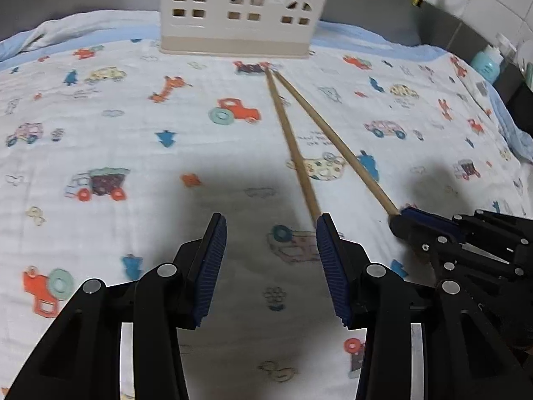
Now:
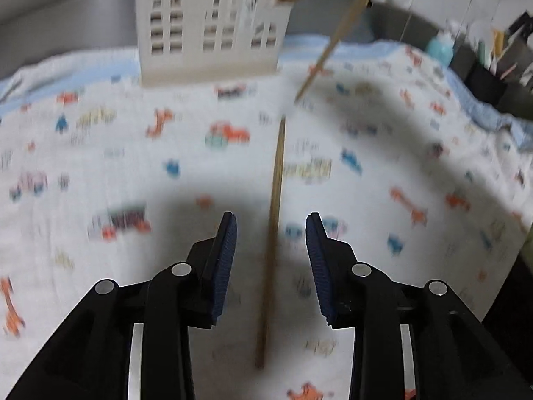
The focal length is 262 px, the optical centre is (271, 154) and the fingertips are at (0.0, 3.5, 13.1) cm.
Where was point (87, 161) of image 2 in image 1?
[85, 118]
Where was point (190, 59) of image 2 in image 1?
[212, 27]
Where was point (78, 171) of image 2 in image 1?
[73, 127]
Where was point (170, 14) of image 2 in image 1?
out of view
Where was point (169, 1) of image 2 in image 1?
out of view
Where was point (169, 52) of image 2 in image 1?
[191, 17]
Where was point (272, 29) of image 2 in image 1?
[306, 9]
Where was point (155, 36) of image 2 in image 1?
out of view
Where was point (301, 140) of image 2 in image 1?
[317, 131]
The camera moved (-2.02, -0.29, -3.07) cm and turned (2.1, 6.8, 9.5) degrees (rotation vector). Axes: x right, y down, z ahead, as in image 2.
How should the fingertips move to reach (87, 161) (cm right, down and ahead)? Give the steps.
Same point in image 1: (85, 118)
Lens distortion: too large to triangulate
Estimated depth: about 20.3 cm
Right of the camera: about -17.3 cm
Down from the camera: about 0.7 cm
Offset = (right, down, depth) - fingertips = (-17.3, 0.7, 20.3) - (0.0, 3.5, 13.1) = (-17.3, -2.8, 7.2) cm
Between the fingers? no
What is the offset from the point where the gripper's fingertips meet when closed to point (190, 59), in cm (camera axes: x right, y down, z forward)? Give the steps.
Same point in image 1: (212, 27)
Lens distortion: significant, but it mostly cancels in the depth
Corrected for the turn = (212, 27) rotated by (-2.1, -6.8, -9.5) degrees = (160, 48)
Shift in x = 160 - 190 = -30 px
Pixels from centre = 160 - 271 = -111 px
Depth = (focal length * move right - pixels from centre * move ahead) / shift = (262 * (-2.02) - (-111) * (-3.07)) / (-30) = (-529.24 - 340.77) / (-30) = -870.01 / (-30) = 29.0 cm
Right of the camera: about -9.8 cm
Down from the camera: about -11.4 cm
Offset = (right, down, depth) - fingertips = (-9.8, -11.4, 29.0) - (0.0, 3.5, 13.1) = (-9.8, -14.9, 15.9) cm
Between the fingers? no
